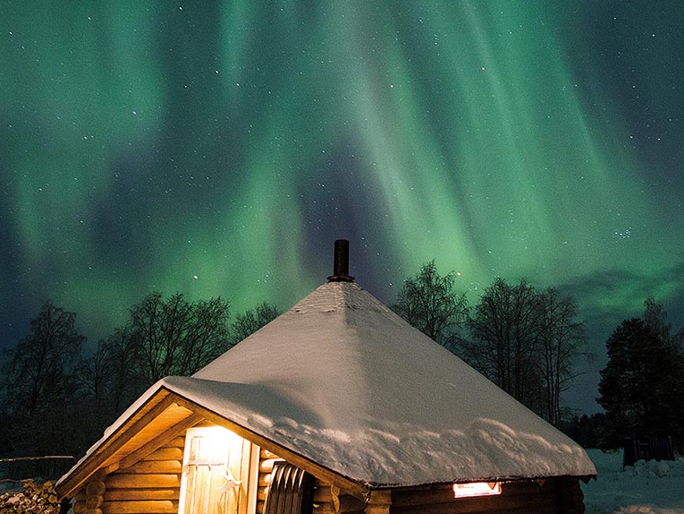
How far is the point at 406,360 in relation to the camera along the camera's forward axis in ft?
48.1

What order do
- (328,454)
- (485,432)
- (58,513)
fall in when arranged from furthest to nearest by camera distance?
(58,513) > (485,432) > (328,454)

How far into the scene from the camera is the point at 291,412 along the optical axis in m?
11.8

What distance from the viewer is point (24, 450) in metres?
43.2

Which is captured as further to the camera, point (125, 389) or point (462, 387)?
point (125, 389)

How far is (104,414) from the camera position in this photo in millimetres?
42407

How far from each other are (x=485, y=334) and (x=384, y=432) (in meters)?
28.9

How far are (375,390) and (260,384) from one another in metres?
2.21

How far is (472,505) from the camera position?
1214cm

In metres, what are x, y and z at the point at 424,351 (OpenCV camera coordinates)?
(2.08, 2.26, 15.68)

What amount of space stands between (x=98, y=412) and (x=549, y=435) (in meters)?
34.6

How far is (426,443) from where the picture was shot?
1177 cm

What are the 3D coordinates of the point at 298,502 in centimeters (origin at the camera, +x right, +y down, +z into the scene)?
(-59, 384, 1089)

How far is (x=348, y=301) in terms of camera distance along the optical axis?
16659 millimetres

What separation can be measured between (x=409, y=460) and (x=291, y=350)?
14.9 ft

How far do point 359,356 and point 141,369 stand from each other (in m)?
34.0

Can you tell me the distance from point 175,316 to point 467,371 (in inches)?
1243

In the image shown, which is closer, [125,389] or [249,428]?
[249,428]

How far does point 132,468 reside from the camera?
13.7 meters

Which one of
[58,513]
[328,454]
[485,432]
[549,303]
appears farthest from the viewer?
[549,303]

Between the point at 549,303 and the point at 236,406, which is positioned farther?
the point at 549,303

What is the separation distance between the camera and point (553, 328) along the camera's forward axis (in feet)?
130

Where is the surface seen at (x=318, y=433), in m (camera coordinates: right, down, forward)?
(-0.29, 2.93, 11.34)
